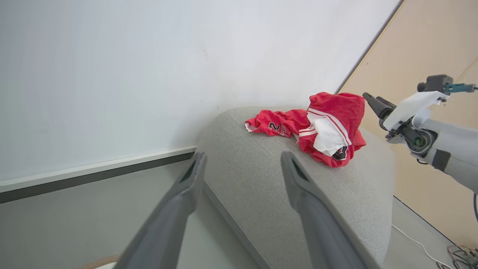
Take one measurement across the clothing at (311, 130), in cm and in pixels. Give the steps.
Actual size ≈ 26.6 cm
Edges: (248, 130), (358, 130)
Size in the image = 358 − 248 = 110 px
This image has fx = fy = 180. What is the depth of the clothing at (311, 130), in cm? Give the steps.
Depth = focal length × actual size / size in the image = 180 × 26.6 / 110 = 43.5 cm
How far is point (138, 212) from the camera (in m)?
0.529
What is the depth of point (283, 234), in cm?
42.0
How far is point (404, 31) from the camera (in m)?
1.186
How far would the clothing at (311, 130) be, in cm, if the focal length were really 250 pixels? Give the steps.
Depth = focal length × actual size / size in the image = 250 × 26.6 / 110 = 60.5 cm
